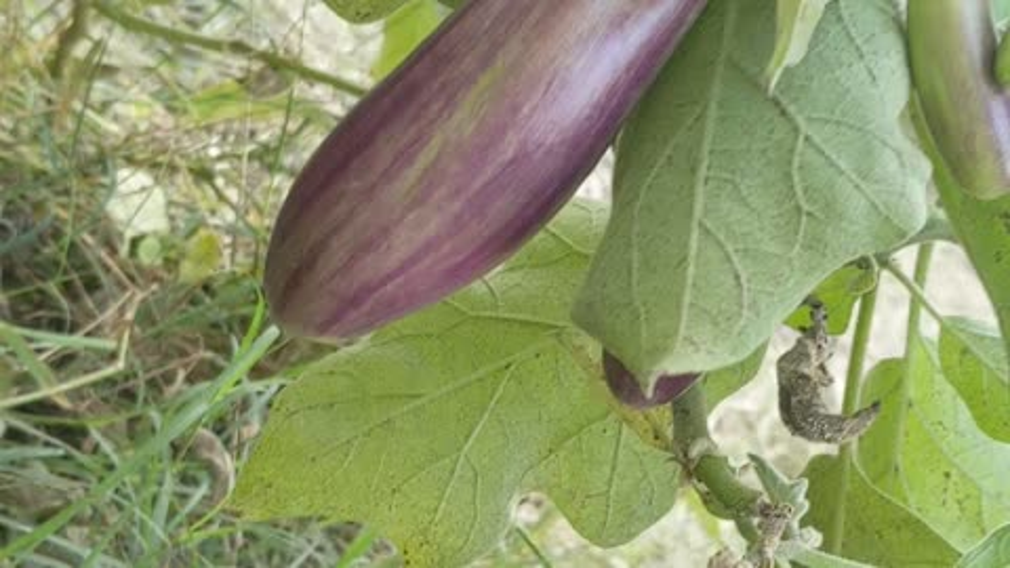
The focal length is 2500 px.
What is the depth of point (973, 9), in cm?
87.1
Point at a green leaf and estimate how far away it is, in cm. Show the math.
Pixel: (838, 295)
Opposite edges: (796, 329), (876, 264)
Size in the image = √((876 - 796)² + (329 - 264)²) = 103 px
Physical size ≈ 4.8 cm
Depth = focal length × physical size / size in the image = 2500 × 4.8 / 103 = 116.5 cm
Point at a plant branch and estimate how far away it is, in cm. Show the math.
Pixel: (849, 409)
Opposite edges: (832, 552), (870, 291)
Size in the image = √((870 - 832)² + (552 - 291)²) = 264 px
Physical size ≈ 12.3 cm
Depth = focal length × physical size / size in the image = 2500 × 12.3 / 264 = 116.5 cm
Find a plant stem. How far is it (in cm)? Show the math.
Pixel: (907, 352)
Opposite edges: (893, 474), (922, 245)
Size in the image = √((922 - 893)² + (474 - 245)²) = 231 px
Physical size ≈ 11.1 cm
Depth = focal length × physical size / size in the image = 2500 × 11.1 / 231 = 120.1 cm
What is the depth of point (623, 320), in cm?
85.1
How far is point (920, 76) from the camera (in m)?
0.882
